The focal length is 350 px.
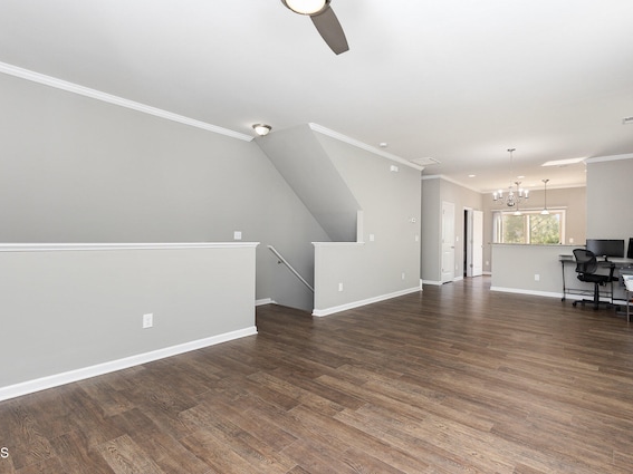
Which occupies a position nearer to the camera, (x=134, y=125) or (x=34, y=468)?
(x=34, y=468)

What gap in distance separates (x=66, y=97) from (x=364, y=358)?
158 inches

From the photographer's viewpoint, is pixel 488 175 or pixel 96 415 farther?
pixel 488 175

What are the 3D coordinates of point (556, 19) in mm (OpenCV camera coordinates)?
(1667, -1510, 2344)

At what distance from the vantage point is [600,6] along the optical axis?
7.22 feet

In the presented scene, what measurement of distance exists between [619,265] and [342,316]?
15.8ft

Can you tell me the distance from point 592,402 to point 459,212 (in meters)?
7.41

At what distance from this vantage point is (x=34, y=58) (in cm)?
312

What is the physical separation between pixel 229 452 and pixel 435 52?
319 centimetres

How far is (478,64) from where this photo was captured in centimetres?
297

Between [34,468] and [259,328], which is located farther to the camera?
[259,328]

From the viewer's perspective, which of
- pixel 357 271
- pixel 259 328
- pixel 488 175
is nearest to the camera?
pixel 259 328

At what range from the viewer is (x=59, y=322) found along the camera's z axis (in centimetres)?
284

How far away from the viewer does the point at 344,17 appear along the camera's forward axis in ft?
7.89

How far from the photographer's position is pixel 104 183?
397 centimetres

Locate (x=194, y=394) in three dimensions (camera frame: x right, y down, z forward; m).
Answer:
(-0.90, 1.17, 2.61)

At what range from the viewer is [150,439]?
2.03 meters

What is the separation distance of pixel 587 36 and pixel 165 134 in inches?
173

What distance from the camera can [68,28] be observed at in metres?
2.65

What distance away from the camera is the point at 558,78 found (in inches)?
125

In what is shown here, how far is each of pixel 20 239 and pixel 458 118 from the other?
4946 mm

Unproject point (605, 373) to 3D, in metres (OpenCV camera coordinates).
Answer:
(2.53, 1.19, 2.93)

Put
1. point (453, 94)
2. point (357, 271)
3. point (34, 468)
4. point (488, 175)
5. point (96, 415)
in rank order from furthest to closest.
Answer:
point (488, 175) > point (357, 271) > point (453, 94) > point (96, 415) > point (34, 468)
